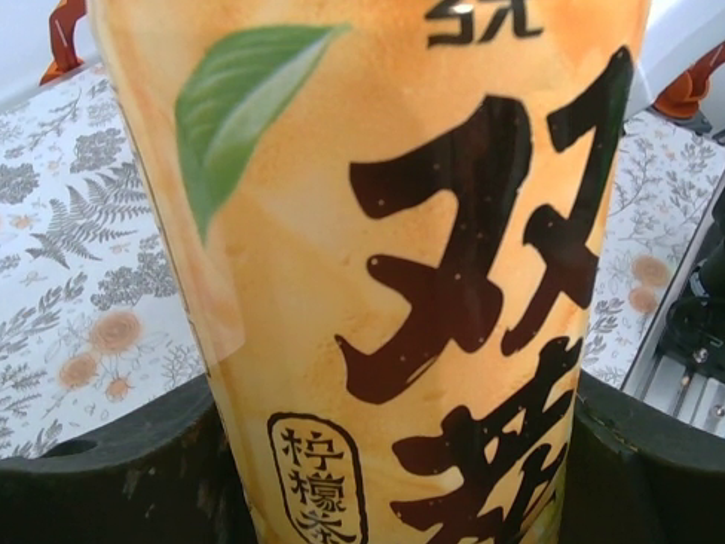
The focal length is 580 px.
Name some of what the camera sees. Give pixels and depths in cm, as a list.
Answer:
- label (404, 280): 5.4 cm

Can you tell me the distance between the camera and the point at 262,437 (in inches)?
2.75

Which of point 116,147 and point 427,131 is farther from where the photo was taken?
point 116,147

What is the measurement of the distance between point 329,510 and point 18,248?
0.58m

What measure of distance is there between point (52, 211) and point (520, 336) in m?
0.62

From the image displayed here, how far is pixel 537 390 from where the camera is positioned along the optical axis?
0.219 ft

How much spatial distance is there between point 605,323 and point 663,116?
1.376 ft

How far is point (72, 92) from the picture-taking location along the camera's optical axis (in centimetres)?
69.9

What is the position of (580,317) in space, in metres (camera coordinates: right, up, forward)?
(0.026, -0.005, 0.067)

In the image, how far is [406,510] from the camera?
0.226 feet

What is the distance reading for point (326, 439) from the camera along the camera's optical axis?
0.212 feet

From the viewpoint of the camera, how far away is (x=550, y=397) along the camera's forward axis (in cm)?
7.0

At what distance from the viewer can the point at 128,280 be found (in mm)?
542

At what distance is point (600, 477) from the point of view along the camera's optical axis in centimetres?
7.6

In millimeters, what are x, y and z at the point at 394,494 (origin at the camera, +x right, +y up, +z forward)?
(4, -26, 67)

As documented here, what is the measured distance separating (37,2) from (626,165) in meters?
0.71

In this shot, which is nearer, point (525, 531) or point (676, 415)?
point (525, 531)
